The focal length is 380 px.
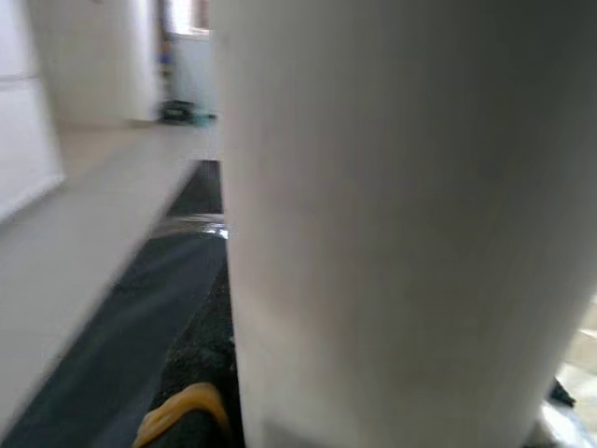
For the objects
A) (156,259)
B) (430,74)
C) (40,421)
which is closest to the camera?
(430,74)

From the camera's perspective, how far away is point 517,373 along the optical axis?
2.25 inches

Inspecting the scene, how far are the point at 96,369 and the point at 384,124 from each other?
26.8cm

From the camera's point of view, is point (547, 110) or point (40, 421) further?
point (40, 421)

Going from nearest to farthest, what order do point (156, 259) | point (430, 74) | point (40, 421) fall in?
point (430, 74) < point (40, 421) < point (156, 259)

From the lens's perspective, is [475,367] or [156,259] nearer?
[475,367]

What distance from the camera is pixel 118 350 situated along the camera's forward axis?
10.10 inches

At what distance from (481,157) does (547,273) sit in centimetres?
2.0

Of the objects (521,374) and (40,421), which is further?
(40,421)

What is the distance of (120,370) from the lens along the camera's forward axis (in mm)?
245

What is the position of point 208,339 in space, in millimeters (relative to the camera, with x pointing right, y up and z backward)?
(-17, -22, -69)

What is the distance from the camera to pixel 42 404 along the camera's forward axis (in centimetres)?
22.1

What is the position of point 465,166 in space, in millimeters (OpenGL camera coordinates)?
(19, 6, -43)

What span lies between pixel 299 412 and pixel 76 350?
0.25 m

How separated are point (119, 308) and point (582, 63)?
1.023 feet

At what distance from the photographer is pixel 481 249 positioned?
46 millimetres

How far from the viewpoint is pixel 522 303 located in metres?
0.05

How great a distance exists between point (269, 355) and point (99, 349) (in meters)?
0.24

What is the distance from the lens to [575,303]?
0.177ft

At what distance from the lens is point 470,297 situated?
0.05m

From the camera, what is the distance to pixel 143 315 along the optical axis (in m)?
0.28

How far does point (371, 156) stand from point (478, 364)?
3.5 centimetres

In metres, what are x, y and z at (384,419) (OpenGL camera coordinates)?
(0.014, -0.032, -0.060)
